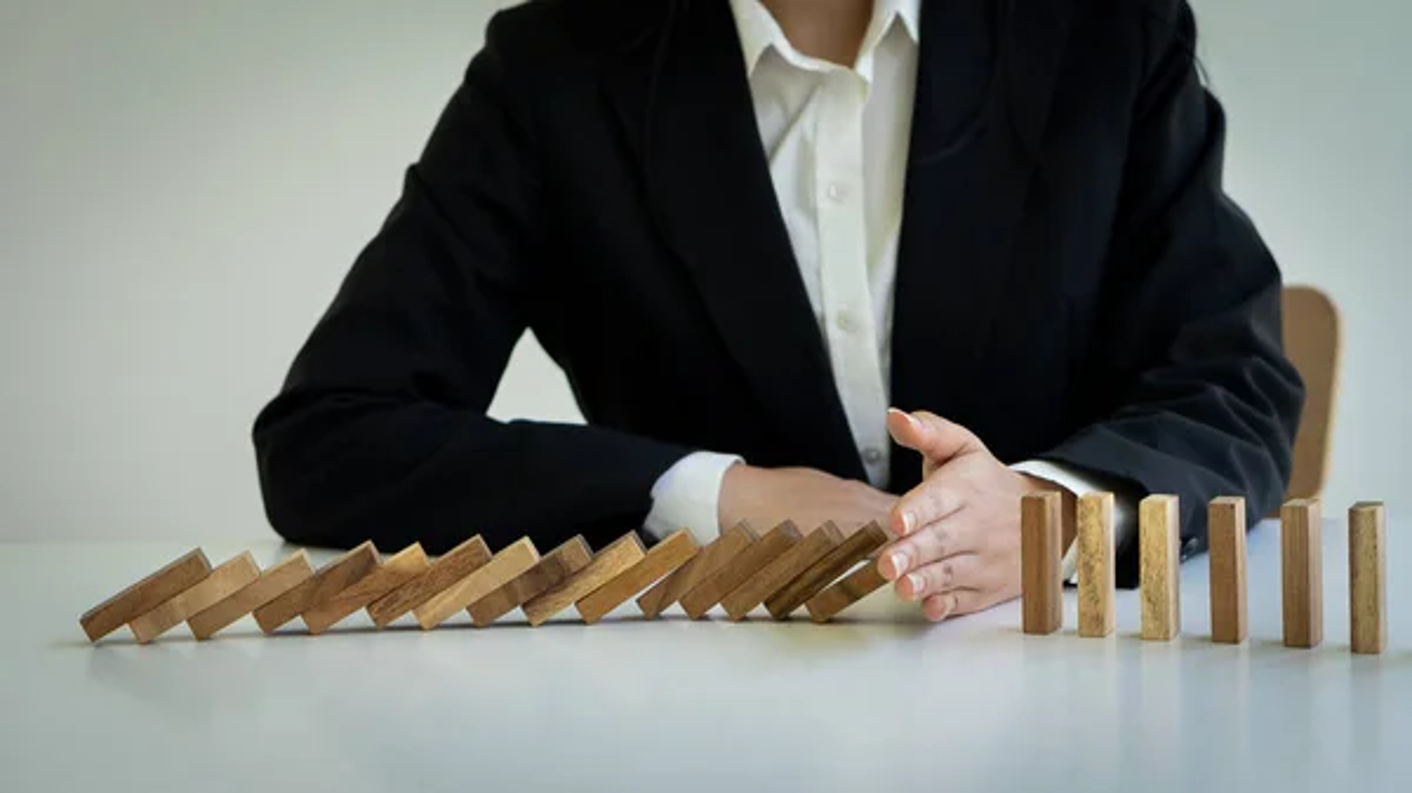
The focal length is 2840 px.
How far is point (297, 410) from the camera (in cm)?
203.4
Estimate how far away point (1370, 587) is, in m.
1.391
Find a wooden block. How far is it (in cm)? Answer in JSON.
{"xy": [1227, 570], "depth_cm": 142.1}
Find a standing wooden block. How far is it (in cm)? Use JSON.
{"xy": [1368, 577], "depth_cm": 139.3}
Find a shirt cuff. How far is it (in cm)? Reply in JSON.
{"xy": [1081, 490], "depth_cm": 168.9}
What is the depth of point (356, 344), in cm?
206.6
